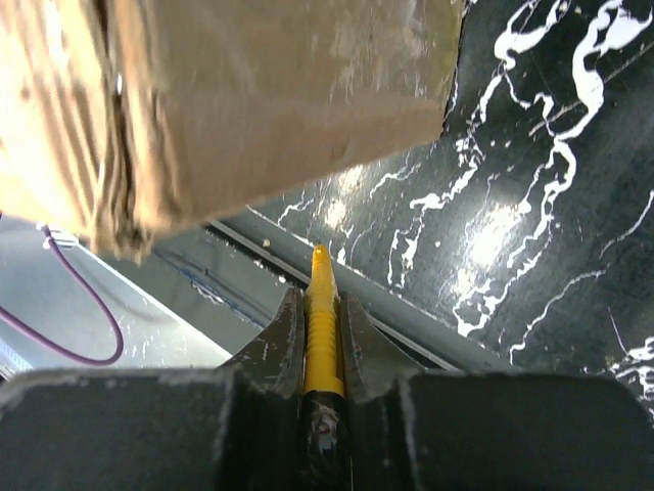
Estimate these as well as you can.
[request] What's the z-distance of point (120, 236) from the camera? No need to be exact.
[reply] approx. 75mm
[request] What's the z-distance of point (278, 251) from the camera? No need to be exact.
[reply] approx. 351mm
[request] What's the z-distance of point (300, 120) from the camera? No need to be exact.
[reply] approx. 102mm
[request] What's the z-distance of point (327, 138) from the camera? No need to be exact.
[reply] approx. 118mm
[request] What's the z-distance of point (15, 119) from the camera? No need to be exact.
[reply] approx. 78mm
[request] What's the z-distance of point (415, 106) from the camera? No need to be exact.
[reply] approx. 188mm
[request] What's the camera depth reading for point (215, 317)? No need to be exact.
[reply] approx. 408mm
